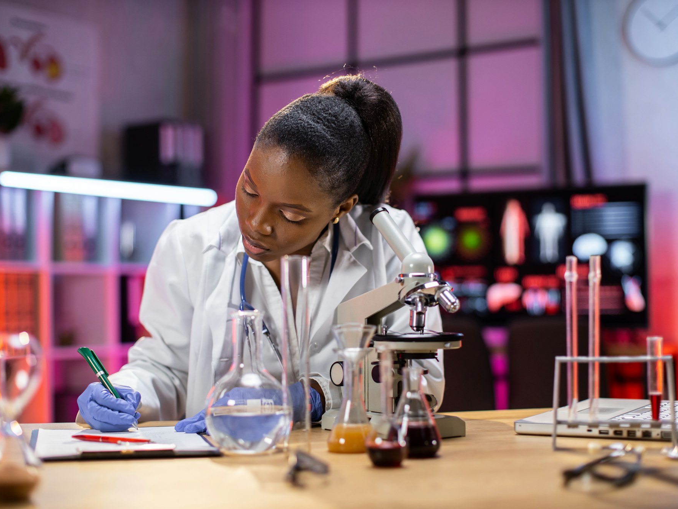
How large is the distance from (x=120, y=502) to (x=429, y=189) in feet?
13.7

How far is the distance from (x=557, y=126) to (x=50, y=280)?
303 centimetres

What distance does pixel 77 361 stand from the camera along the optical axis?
13.0 ft

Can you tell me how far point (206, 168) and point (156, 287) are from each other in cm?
357

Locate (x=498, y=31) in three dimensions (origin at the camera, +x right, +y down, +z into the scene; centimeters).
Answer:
(103, -144, 470)

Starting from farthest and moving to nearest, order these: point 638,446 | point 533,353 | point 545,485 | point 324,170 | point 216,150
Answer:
point 216,150 → point 533,353 → point 324,170 → point 638,446 → point 545,485

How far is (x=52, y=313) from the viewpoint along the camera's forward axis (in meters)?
3.83

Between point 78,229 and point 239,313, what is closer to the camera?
point 239,313

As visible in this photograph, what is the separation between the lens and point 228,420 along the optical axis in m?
1.07

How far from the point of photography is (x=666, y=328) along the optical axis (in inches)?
164

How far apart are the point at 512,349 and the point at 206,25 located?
3.64 m

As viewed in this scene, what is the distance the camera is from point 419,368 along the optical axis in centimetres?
112

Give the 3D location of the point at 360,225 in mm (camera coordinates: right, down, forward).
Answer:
(58, -78, 1925)

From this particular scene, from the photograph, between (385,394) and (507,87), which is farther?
(507,87)

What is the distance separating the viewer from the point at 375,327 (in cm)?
110

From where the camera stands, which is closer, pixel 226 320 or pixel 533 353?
pixel 226 320

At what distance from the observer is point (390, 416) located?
105 centimetres

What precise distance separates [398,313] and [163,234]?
67 cm

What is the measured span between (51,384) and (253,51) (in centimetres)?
294

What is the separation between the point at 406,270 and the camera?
1.24 metres

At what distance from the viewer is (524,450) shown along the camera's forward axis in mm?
1145

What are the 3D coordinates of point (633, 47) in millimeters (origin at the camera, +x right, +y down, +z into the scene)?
(1736, -1219, 4295)

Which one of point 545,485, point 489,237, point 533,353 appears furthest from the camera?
point 489,237
